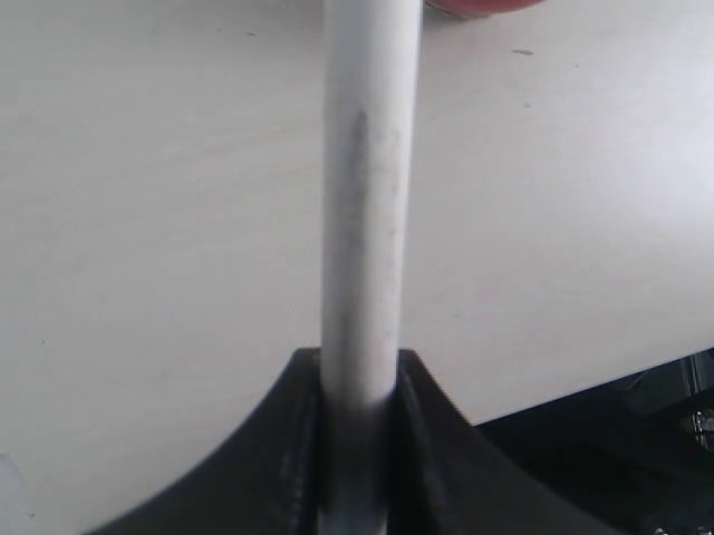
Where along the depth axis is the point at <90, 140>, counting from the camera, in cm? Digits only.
28.6
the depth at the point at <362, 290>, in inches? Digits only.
3.3
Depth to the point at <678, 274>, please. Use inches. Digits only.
14.6
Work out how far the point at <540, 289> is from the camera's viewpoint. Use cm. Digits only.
34.7
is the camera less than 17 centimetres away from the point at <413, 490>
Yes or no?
yes
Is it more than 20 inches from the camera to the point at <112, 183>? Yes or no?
no
